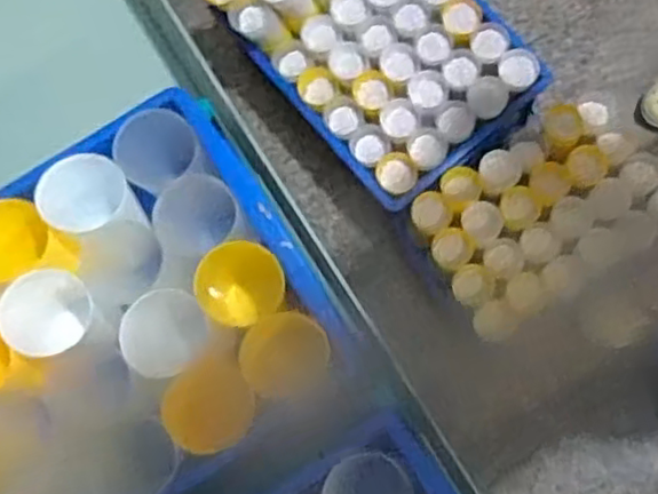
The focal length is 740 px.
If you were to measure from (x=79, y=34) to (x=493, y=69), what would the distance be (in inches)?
23.16

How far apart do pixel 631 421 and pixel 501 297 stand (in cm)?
37.6

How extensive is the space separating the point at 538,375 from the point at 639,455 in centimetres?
21.7

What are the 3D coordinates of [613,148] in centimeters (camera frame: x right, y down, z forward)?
(44.6, -15.6, 111.0)

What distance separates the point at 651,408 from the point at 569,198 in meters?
0.412

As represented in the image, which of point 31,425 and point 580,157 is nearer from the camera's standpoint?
point 31,425

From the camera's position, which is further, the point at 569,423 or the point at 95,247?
the point at 569,423

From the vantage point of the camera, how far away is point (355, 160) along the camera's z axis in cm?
118.5

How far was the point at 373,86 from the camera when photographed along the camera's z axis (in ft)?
3.871

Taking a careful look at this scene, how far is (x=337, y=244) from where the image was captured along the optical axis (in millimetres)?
1322

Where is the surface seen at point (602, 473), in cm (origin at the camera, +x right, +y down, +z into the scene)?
(45.7, 38.2, 118.9)

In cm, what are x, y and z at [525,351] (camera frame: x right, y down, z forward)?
(33.5, 17.9, 122.9)

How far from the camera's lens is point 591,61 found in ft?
4.252

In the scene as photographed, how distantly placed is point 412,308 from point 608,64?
56.9cm

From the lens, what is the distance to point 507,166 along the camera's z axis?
112.1 centimetres

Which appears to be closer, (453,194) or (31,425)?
(31,425)

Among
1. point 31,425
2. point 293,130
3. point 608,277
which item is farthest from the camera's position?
point 293,130

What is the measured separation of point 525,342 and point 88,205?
0.832 metres

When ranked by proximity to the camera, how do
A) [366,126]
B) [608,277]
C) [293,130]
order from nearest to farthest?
[608,277]
[366,126]
[293,130]

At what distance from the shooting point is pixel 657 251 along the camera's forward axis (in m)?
1.044

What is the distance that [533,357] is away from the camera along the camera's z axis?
1.229 metres

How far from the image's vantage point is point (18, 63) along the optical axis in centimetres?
87.6

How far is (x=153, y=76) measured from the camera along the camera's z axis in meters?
0.941
